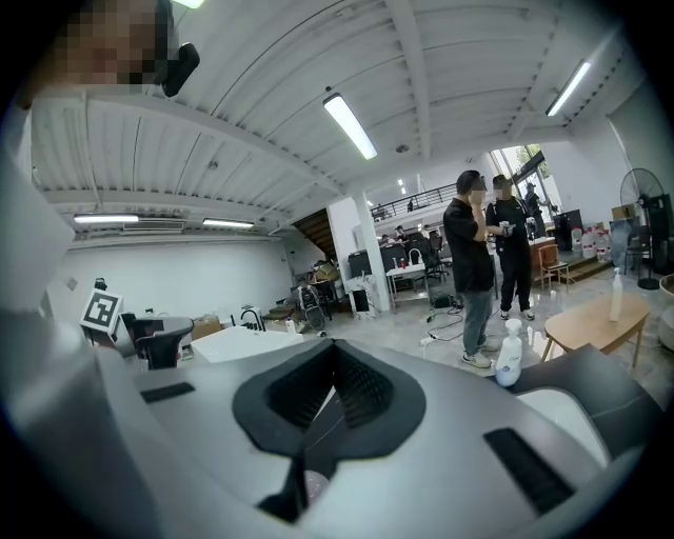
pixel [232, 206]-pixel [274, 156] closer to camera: pixel [274, 156]
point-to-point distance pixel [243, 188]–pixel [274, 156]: 1.20 metres
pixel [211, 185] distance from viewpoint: 2.09 metres
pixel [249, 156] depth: 1.81 metres
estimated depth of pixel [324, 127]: 1.66 metres
